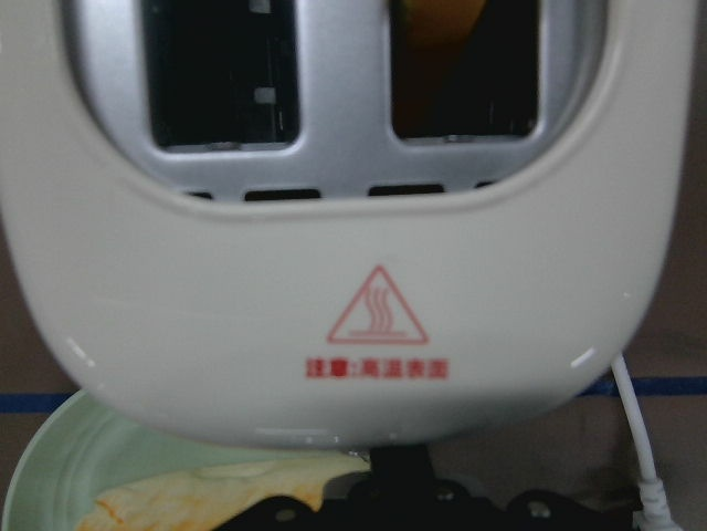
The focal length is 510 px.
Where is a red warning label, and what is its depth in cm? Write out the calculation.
Pixel: (379, 318)
Endpoints: (377, 266), (377, 343)
Apparent span = 343 - 266 = 77 px
Actual span: about 1.4 cm
Depth = focal length * actual span / apparent span = 510 * 1.4 / 77 = 9.3 cm
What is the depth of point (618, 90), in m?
0.08
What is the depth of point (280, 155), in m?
0.09
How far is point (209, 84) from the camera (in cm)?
11.3
